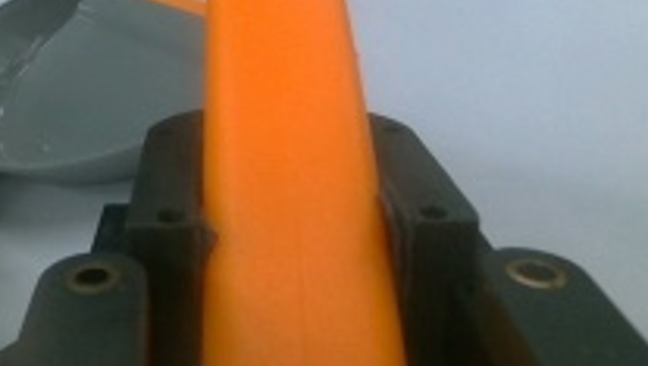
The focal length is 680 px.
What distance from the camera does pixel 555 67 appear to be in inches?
10.54

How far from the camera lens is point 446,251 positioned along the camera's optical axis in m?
0.079

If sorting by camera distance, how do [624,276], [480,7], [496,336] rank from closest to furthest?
[496,336] < [624,276] < [480,7]

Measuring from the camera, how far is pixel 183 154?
91 mm

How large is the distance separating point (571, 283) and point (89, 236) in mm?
210

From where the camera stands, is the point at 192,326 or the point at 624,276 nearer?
the point at 192,326

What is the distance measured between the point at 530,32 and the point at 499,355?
0.780 ft

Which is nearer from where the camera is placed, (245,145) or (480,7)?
(245,145)

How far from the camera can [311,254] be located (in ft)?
0.254

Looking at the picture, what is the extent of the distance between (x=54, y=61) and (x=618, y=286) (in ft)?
0.892

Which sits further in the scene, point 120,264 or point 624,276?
point 624,276

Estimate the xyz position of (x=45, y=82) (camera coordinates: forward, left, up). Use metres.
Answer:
(0.324, 0.140, 0.050)

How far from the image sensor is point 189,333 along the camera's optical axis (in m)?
0.077

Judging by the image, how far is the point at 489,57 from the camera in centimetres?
27.7

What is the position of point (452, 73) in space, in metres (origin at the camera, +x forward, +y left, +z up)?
(0.276, -0.049, 0.043)

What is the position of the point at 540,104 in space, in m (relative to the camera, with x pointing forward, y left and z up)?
(0.256, -0.075, 0.029)

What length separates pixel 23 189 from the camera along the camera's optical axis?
27.5 cm

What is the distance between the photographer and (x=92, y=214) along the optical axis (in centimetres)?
25.8

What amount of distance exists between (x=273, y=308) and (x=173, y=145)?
1.22 inches

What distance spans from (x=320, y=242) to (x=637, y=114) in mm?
198

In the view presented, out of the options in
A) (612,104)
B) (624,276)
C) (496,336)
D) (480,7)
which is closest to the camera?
(496,336)

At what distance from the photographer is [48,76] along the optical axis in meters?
0.326
